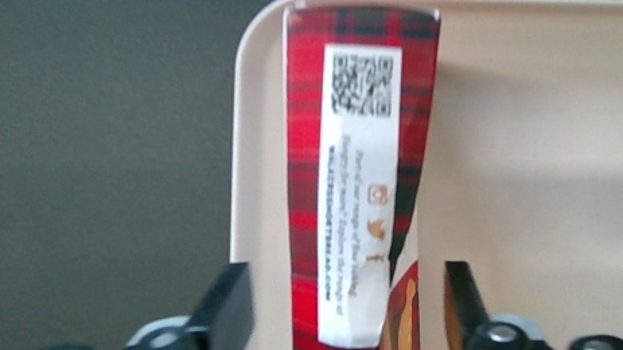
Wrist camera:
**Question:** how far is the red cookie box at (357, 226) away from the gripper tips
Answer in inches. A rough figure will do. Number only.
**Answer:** 2

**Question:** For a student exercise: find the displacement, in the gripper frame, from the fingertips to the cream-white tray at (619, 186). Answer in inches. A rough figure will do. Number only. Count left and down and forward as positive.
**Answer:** (-5, +0, +3)

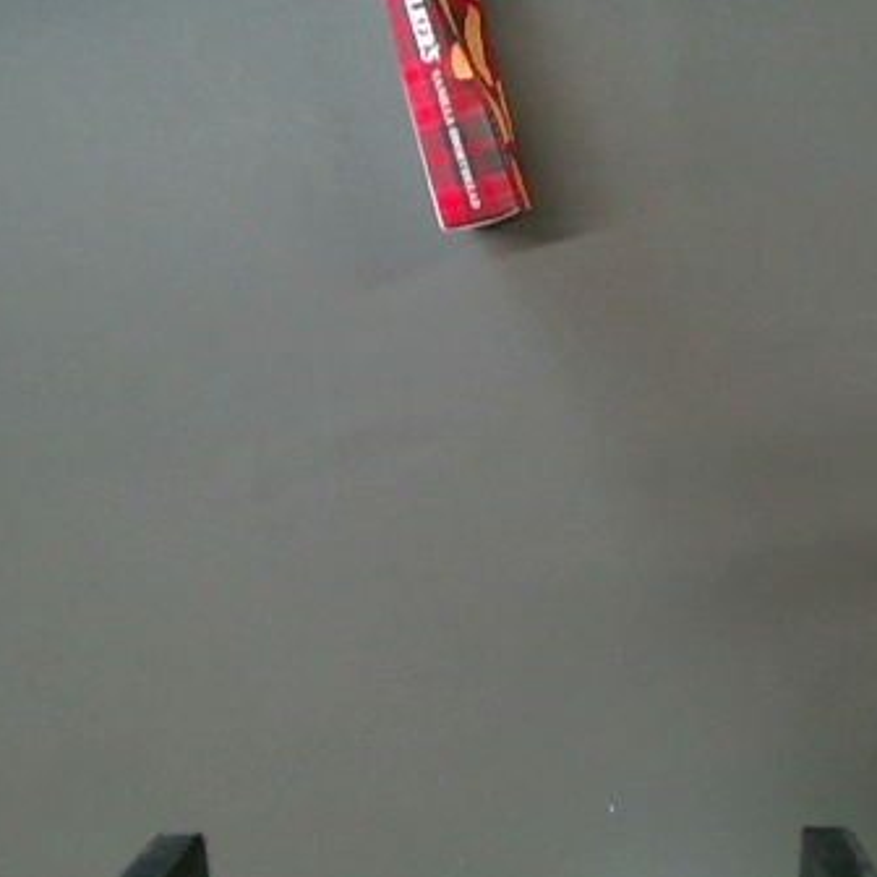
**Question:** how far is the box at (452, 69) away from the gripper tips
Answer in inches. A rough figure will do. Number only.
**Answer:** 17

